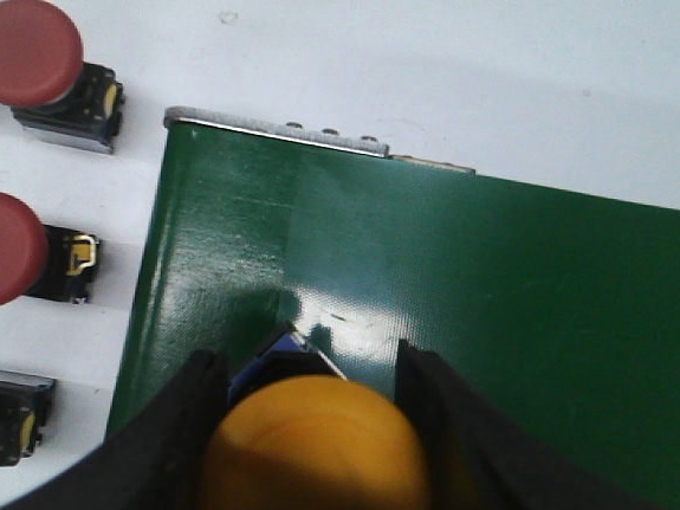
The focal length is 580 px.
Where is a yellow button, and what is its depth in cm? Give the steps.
Pixel: (315, 467)
Edges: (202, 471), (426, 471)
Apparent size = 426 - 202 = 224 px
Physical size ≈ 3.8 cm
Distance = focal length · physical size / apparent size = 580 · 3.8 / 224 = 9.8 cm
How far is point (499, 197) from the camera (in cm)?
20.8
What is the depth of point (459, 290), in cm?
20.4
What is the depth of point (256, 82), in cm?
27.7
